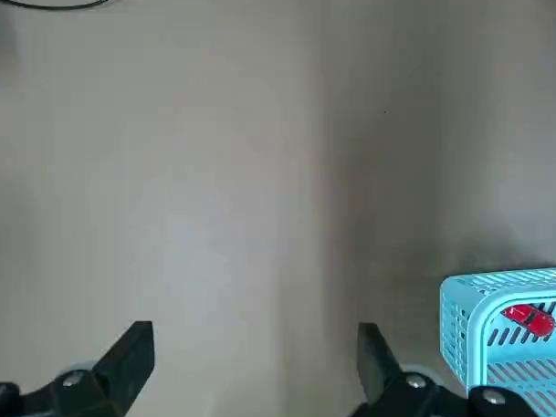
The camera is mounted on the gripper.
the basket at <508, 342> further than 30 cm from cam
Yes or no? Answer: Yes
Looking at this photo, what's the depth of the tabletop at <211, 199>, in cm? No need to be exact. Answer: The tabletop at <211, 199> sits about 63 cm away.
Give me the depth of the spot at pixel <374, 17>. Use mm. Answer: About 594 mm.
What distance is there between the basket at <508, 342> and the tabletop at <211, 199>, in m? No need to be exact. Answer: Around 0.63 m, point to point.
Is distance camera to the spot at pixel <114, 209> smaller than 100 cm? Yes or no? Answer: Yes
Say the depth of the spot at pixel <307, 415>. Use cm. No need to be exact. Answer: The camera is 69 cm from the spot at pixel <307, 415>.
